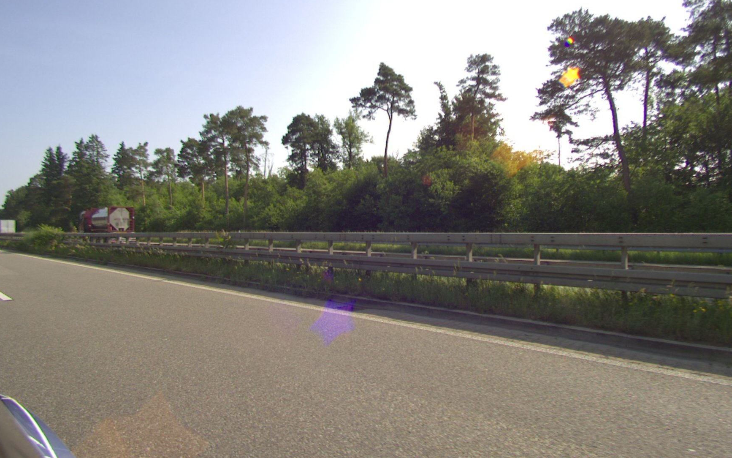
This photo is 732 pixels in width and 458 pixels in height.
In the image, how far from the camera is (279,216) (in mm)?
52885

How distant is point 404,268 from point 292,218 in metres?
44.5

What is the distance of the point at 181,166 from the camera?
76.8 m

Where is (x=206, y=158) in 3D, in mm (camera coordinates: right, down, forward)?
(-24908, -10742, 66265)

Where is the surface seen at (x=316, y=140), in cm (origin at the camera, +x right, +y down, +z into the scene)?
(-802, -1405, 6821)

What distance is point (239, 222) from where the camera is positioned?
64298 millimetres

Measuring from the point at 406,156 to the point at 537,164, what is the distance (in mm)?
14454

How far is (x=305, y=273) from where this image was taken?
10731 millimetres

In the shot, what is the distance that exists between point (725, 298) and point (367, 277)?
6260 mm

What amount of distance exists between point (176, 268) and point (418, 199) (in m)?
25.9

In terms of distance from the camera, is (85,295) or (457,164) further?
(457,164)

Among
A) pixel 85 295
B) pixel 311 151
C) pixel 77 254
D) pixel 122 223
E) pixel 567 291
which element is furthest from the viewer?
pixel 311 151

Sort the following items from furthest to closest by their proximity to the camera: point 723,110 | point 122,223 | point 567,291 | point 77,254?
point 122,223, point 723,110, point 77,254, point 567,291

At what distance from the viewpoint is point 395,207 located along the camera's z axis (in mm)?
40758

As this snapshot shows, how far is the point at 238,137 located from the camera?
195ft

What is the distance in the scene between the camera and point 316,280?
386 inches

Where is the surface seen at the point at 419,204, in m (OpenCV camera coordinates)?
(4.88, -2.19, 38.31)

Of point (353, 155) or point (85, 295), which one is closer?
point (85, 295)

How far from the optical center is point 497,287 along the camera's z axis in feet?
23.3

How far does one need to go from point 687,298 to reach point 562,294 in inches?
70.6

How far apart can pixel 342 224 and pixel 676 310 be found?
39341 mm

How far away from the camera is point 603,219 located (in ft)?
106

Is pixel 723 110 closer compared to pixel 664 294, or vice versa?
pixel 664 294
